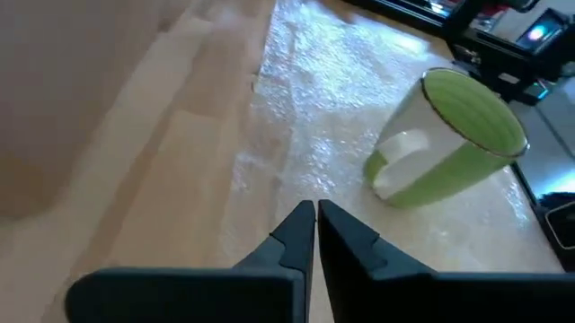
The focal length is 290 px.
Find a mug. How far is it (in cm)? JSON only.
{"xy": [450, 143], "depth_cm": 18.7}
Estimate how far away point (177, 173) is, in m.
0.221
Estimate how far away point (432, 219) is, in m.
0.273
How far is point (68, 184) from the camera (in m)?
0.192
